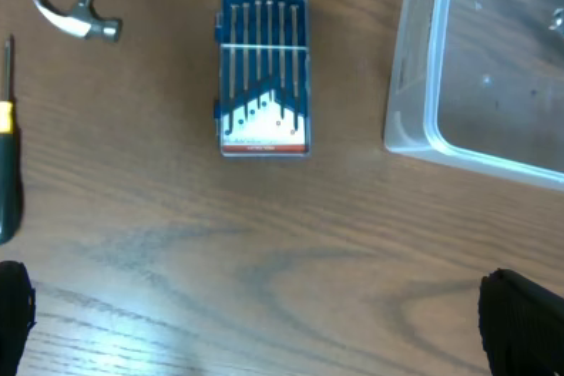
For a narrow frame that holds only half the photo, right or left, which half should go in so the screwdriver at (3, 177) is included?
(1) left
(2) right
(1) left
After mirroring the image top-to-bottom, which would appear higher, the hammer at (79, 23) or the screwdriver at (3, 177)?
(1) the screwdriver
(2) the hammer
(1) the screwdriver
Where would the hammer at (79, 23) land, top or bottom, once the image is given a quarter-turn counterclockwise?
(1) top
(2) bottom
(2) bottom
